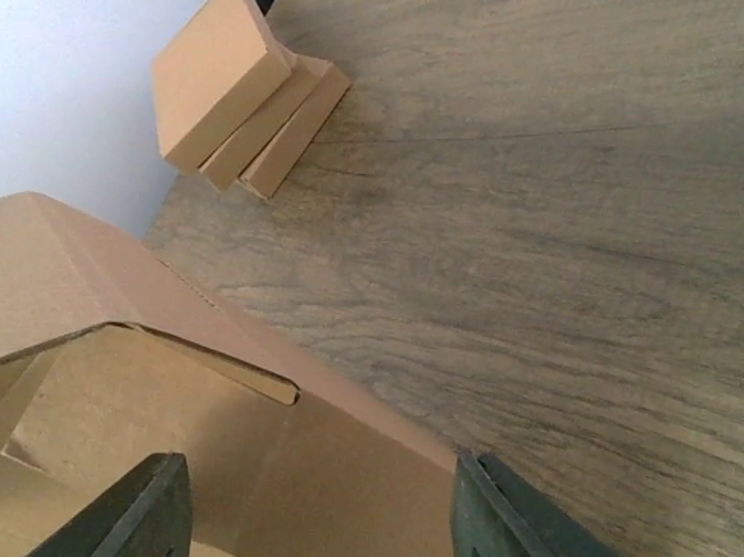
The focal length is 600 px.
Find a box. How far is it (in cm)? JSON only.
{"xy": [262, 177], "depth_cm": 54.4}
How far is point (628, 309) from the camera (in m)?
0.294
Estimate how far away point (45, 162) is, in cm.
69.2
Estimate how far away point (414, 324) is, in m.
0.380
